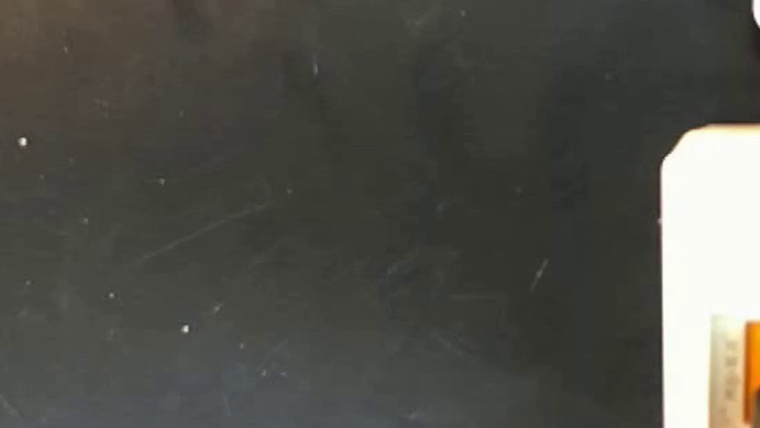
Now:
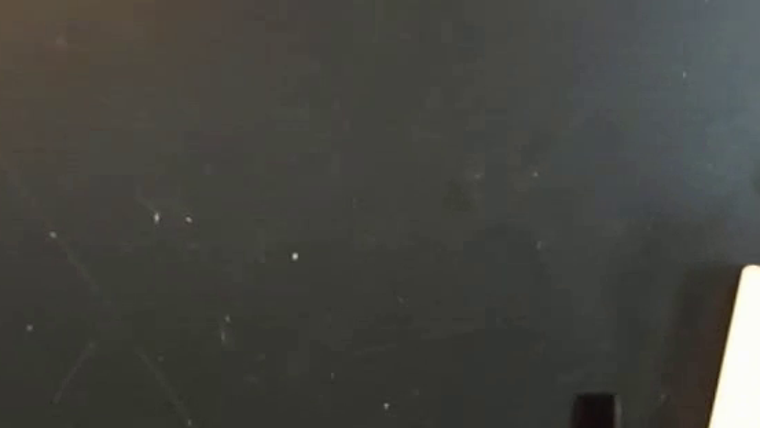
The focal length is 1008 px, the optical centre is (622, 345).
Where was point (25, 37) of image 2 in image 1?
out of view
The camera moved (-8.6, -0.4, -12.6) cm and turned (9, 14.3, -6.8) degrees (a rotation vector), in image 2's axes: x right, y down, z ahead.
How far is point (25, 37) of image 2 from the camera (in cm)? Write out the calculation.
Match in image 1: out of view, so can't triangulate
Depth ~ 31.8 cm
